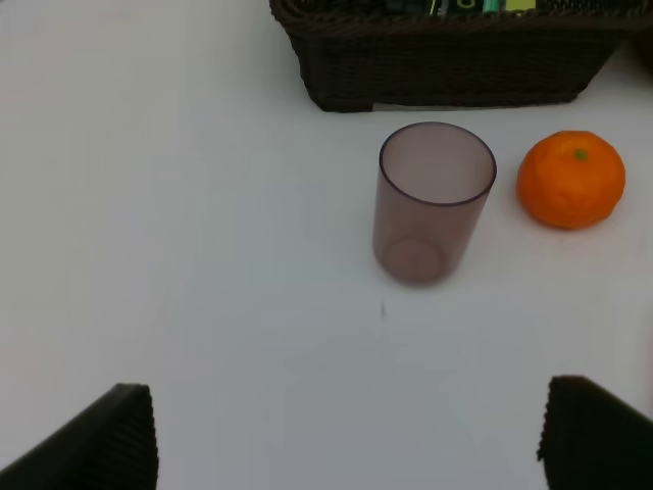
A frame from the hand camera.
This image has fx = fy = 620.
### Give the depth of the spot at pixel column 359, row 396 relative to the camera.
38.5 centimeters

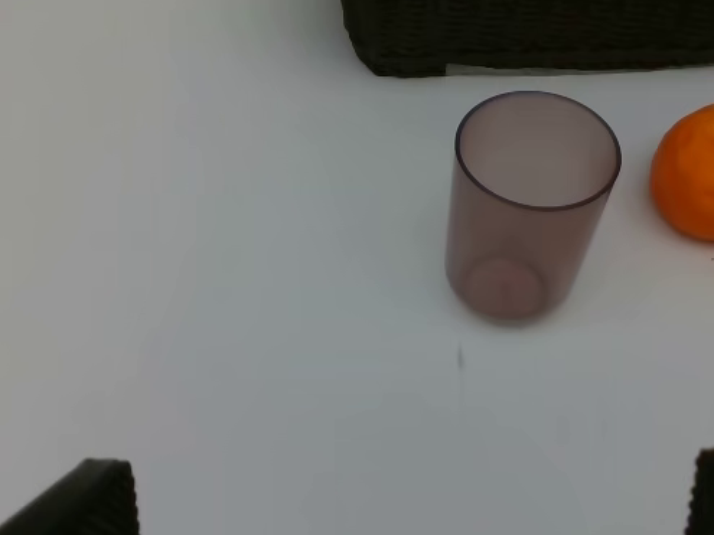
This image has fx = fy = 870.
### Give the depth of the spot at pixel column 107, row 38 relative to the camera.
55.2 centimeters

